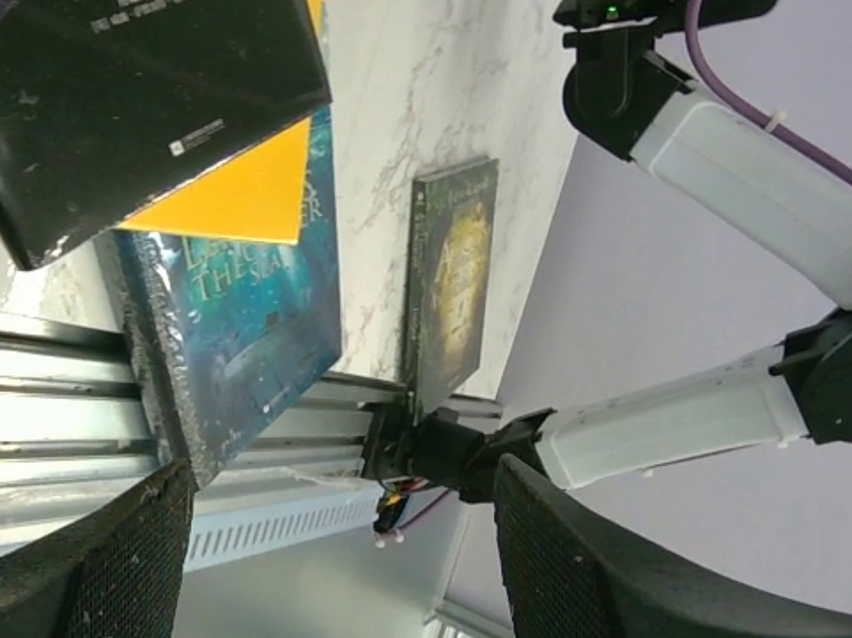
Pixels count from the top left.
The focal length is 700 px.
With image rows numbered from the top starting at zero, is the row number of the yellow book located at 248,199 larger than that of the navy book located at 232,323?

no

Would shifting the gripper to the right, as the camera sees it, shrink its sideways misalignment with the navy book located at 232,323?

no

